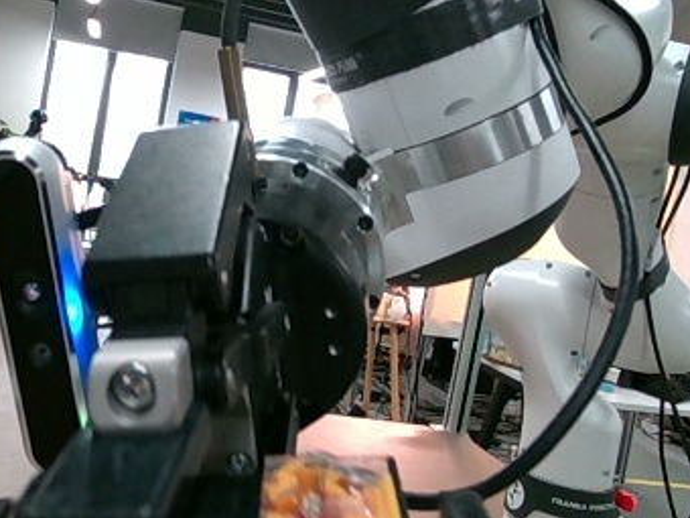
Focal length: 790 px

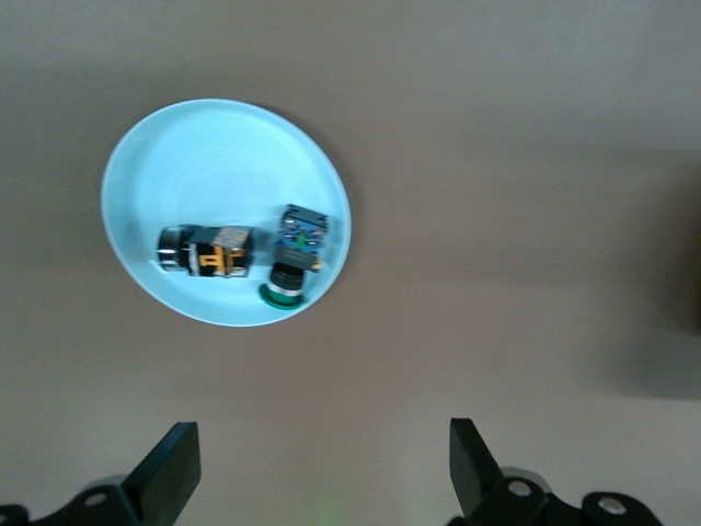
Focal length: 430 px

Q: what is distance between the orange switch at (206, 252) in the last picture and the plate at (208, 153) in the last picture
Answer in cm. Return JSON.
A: {"value_cm": 7.4}
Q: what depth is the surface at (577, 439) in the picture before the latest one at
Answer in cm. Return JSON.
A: {"value_cm": 92.8}
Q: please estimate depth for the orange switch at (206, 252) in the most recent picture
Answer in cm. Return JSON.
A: {"value_cm": 31.4}
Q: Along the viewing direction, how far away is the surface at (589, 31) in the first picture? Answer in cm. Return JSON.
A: {"value_cm": 43.2}
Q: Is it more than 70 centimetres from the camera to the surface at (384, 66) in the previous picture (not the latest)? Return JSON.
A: {"value": false}
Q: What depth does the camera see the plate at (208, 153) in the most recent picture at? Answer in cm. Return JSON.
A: {"value_cm": 31.6}
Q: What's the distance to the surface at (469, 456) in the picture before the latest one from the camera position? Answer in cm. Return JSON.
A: {"value_cm": 148.7}
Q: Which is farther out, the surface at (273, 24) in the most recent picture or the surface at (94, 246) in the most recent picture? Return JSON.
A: {"value": "surface at (94, 246) in the most recent picture"}
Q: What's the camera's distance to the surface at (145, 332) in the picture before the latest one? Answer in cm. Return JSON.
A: {"value_cm": 14.7}
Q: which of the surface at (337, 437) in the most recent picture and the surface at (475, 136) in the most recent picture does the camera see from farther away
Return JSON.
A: {"value": "surface at (337, 437) in the most recent picture"}
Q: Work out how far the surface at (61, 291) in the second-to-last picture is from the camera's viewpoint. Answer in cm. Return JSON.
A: {"value_cm": 19.4}
